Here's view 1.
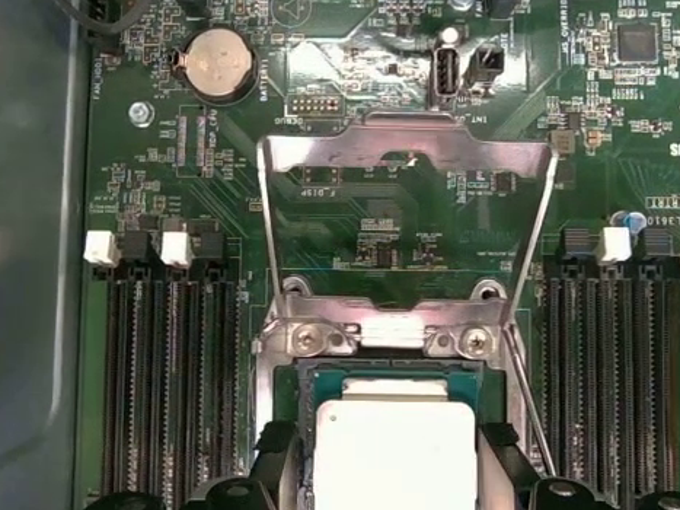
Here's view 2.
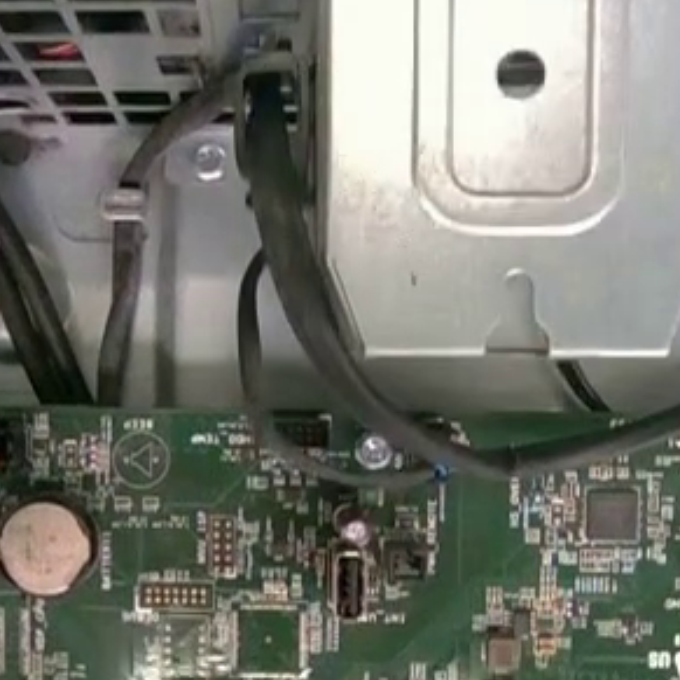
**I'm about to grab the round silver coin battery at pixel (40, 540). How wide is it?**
2.1 cm

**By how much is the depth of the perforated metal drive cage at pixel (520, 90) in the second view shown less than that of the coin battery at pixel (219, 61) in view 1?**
4.9 cm

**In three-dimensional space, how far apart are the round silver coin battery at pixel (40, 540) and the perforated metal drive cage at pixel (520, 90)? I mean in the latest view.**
13.0 cm

